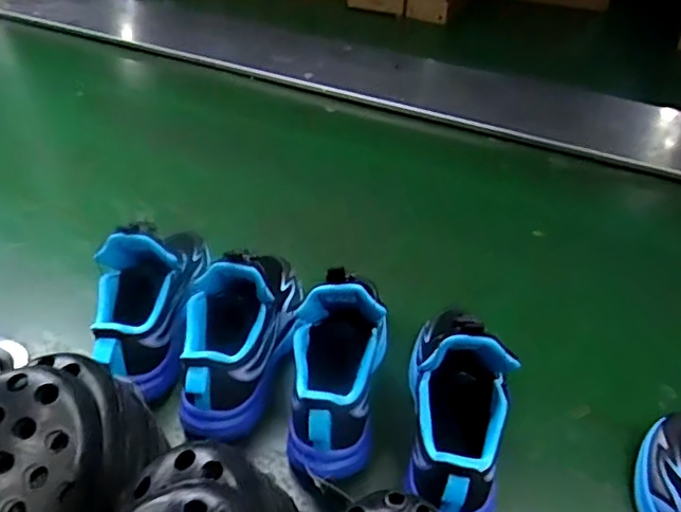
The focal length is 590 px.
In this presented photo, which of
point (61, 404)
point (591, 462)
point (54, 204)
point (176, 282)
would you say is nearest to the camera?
point (61, 404)

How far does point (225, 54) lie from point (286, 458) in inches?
40.69

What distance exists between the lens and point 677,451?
529 millimetres

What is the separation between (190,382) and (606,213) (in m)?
0.818

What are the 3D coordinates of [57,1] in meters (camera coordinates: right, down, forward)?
(-0.762, -0.685, 1.591)

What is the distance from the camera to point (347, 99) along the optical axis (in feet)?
3.826

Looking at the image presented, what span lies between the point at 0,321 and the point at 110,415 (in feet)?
1.535

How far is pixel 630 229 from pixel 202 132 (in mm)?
856

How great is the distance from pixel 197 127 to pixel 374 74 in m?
0.396

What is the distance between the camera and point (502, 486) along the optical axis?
1.827ft

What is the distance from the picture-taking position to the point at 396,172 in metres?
1.083

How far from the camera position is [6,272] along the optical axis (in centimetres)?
77.8

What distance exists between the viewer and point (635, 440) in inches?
23.20

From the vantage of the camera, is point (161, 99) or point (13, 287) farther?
point (161, 99)

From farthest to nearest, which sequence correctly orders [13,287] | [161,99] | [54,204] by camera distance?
[161,99], [54,204], [13,287]

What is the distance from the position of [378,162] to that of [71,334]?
0.628 m

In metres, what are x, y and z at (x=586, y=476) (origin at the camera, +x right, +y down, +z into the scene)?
(0.234, 0.210, 0.563)

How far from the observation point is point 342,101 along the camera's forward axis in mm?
1172

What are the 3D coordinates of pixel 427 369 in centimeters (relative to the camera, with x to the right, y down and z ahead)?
(7.6, 9.9, 51.3)

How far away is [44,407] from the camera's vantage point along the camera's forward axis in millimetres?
299

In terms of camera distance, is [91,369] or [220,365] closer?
[91,369]

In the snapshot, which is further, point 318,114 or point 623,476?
point 318,114

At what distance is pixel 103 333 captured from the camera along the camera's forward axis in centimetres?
55.7
